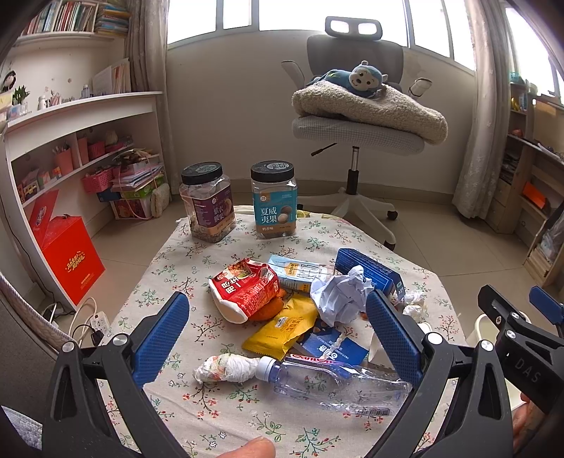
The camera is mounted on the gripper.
Query: Tell me how far it is between the surface at (109, 181) and the surface at (248, 49). (in m) Tell me briefly.
Result: It comes to 1.13 metres.
Query: Depth to the surface at (343, 142), please. (in m) Tell me briefly.
Result: Depth: 0.64 metres.
Query: With the surface at (274, 64) as zero, what's the depth of the surface at (189, 141)? (in m) Tell me briefly.
Result: 0.26 metres.
